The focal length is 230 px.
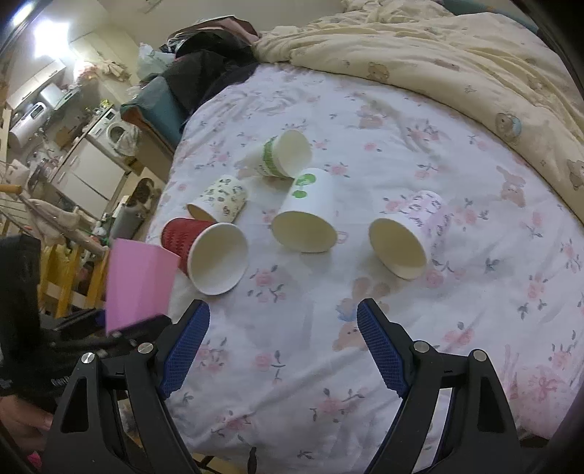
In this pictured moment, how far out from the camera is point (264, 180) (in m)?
0.353

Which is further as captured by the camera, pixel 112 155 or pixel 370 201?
pixel 112 155

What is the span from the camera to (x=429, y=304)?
0.180 metres

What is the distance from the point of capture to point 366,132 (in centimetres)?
32.6

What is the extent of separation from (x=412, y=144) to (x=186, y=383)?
45.6 cm

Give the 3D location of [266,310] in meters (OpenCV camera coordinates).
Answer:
(-0.018, 0.077, 0.249)

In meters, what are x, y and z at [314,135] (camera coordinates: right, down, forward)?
(0.057, -0.192, 0.369)

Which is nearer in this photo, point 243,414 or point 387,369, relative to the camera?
point 387,369

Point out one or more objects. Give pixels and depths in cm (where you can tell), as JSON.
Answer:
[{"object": "cream duvet", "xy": [437, 47]}, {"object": "floral sheet", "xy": [364, 364], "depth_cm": 17.4}]

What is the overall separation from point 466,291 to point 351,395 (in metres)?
0.150

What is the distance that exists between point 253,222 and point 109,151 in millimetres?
2783

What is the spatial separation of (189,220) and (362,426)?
1.014ft

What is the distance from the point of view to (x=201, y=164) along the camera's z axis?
440 millimetres

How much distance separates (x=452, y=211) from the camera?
0.681ft

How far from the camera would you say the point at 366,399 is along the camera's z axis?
0.150 m

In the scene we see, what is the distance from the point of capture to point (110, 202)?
201.3 cm

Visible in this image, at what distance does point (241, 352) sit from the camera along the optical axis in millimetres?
230

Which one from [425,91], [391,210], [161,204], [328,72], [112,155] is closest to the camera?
[391,210]
